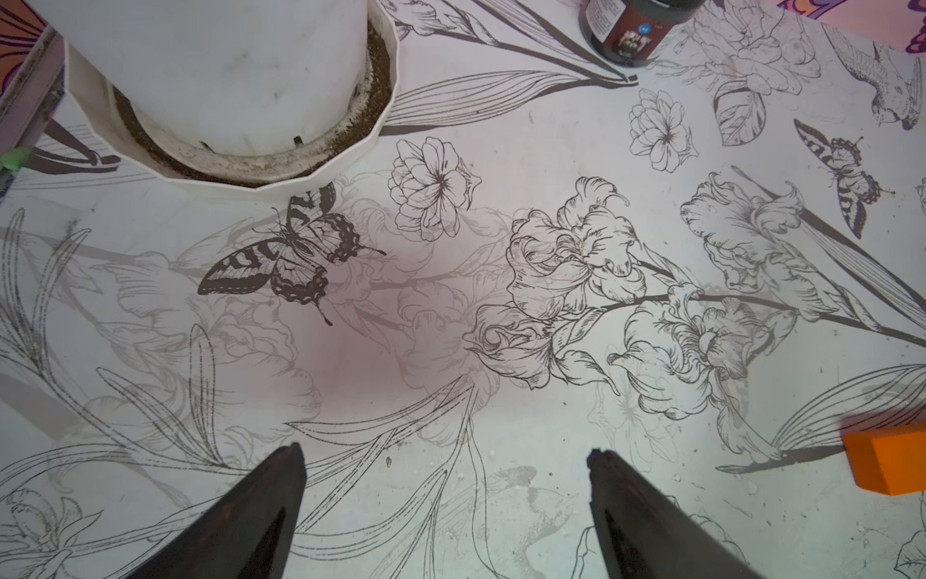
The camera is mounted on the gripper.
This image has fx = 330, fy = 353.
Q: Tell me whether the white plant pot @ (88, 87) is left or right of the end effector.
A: left
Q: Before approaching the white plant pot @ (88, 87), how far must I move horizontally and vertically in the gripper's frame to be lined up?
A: left 18.4 cm; up 9.8 cm
